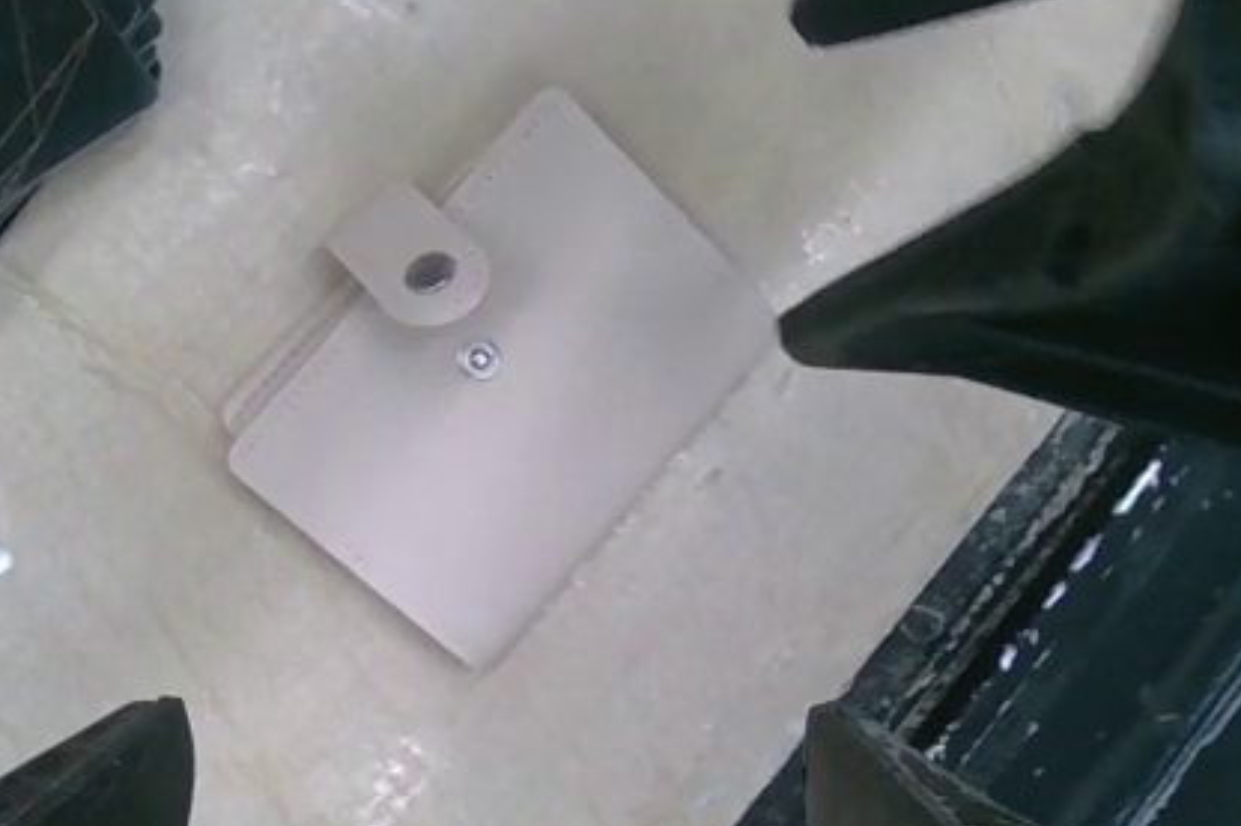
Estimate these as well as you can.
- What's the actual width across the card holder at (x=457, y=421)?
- 4.3 inches
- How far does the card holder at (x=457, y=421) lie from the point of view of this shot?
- 11.2 inches
